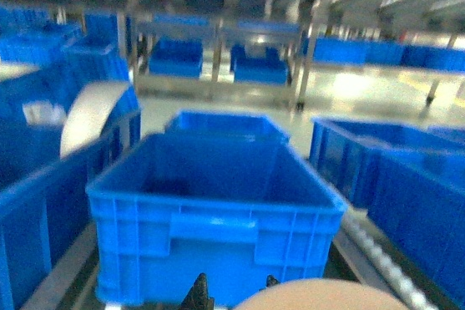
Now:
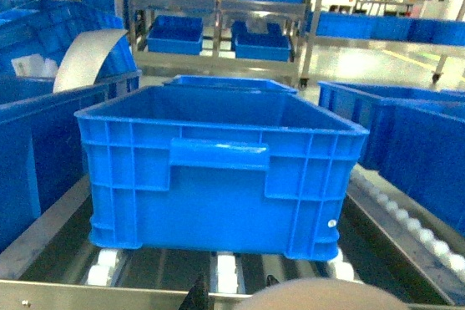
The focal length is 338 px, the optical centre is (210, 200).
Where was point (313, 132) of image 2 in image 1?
[296, 211]
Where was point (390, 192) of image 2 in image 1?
[375, 236]
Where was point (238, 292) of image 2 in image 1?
out of view
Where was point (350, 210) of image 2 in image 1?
[335, 257]
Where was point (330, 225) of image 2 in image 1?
hidden
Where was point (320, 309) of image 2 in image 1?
on the gripper
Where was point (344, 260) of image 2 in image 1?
out of view
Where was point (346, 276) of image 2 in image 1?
out of view
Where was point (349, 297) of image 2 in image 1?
on the gripper
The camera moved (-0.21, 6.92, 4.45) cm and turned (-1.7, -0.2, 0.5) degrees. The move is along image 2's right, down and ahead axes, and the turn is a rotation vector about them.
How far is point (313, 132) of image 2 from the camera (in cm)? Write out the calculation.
Match in image 1: (296, 211)
Lens distortion: small
Corrected for the turn = (296, 211) rotated by (1.7, 0.2, -0.5) degrees = (297, 200)
Parallax in y = 200 - 132 = 68 px
Pixels from centre = 200 - 200 = 0 px
Depth = (focal length * move down - pixels from centre * move ahead) / parallax = (338 * 6.92 - 0 * 4.45) / 68 = (2338.96 - 0) / 68 = 2338.96 / 68 = 34.4 cm
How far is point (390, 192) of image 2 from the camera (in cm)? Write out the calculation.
Match in image 1: (375, 236)
Lens distortion: small
Corrected for the turn = (375, 236) rotated by (1.7, 0.2, -0.5) degrees = (376, 224)
Parallax in y = 224 - 192 = 32 px
Pixels from centre = 224 - 200 = 24 px
Depth = (focal length * move down - pixels from centre * move ahead) / parallax = (338 * 6.92 - 24 * 4.45) / 32 = (2338.96 - 106.8) / 32 = 2232.16 / 32 = 69.8 cm
